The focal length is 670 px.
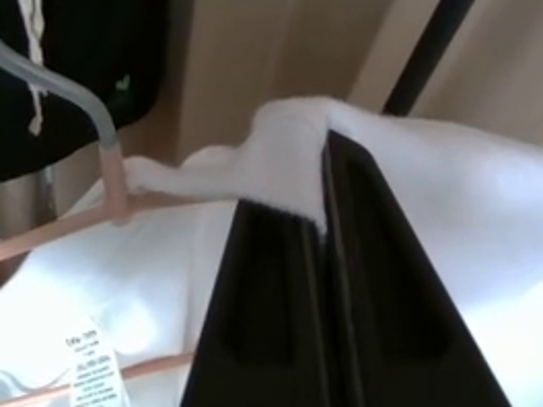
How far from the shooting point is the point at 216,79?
811mm

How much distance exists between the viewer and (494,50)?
687 mm

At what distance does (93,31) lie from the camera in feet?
2.319

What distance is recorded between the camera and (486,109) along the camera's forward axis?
760mm

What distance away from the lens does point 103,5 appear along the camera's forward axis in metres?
0.690

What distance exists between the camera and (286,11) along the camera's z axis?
2.260ft

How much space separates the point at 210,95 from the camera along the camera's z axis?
839 millimetres

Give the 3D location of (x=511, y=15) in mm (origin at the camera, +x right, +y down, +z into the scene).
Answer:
(234, -184, 645)

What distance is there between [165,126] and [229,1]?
0.859 feet

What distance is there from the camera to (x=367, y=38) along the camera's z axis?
2.321 feet

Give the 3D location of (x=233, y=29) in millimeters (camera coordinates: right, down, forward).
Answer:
(-42, -195, 736)

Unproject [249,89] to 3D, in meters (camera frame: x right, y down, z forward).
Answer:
(-0.026, -0.139, 0.804)

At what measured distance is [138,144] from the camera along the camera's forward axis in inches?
38.46
